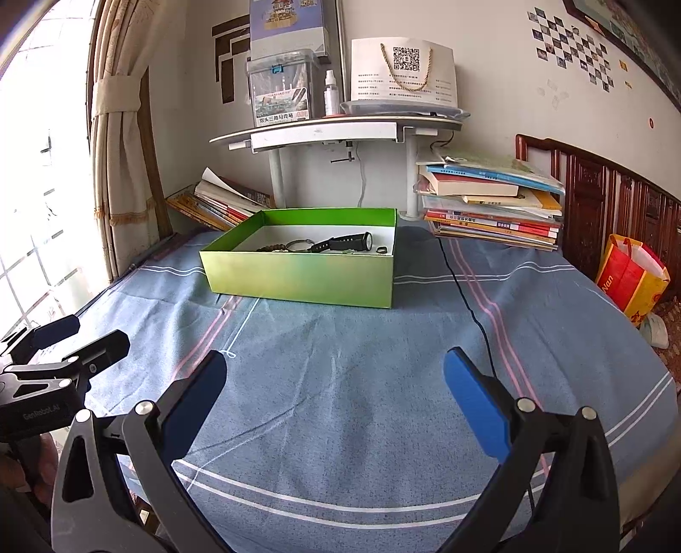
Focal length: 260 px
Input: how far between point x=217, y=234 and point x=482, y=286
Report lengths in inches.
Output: 23.4 inches.
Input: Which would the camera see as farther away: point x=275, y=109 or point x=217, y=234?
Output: Point x=217, y=234.
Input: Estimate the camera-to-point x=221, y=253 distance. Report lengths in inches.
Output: 13.3 inches.
